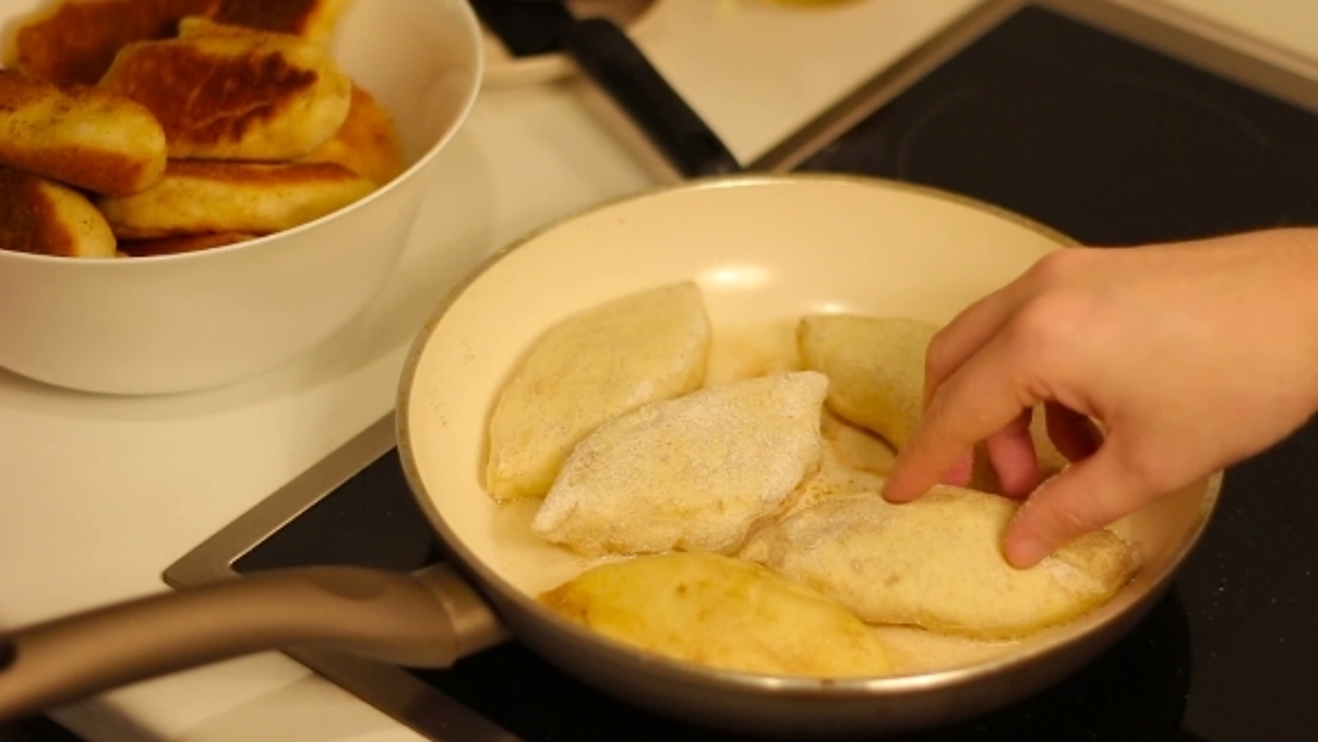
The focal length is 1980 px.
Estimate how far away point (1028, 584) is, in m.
0.603
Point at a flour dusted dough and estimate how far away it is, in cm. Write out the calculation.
Position in the image: (939, 562)
Opposite edges: (747, 544), (1122, 584)
Span in pixels = √((1122 - 747)² + (584 - 544)²) = 377 px
Real span ≈ 11.7 cm
Depth = focal length × real span / span in pixels = 1980 × 11.7 / 377 = 61.4 cm
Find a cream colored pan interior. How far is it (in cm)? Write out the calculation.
Position in the image: (749, 318)
Opposite edges: (414, 358), (1218, 479)
Span in pixels = √((1218 - 414)² + (479 - 358)²) = 813 px
Real span ≈ 30.4 cm
Depth = focal length × real span / span in pixels = 1980 × 30.4 / 813 = 74.0 cm
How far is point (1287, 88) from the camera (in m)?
0.879
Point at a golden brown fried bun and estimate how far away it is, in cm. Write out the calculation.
Position in the image: (233, 200)
Opposite edges: (101, 211), (374, 184)
Span in pixels = √((374 - 101)² + (211 - 184)²) = 274 px
Real span ≈ 9.2 cm
Depth = focal length × real span / span in pixels = 1980 × 9.2 / 274 = 66.5 cm
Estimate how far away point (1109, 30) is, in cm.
92.8
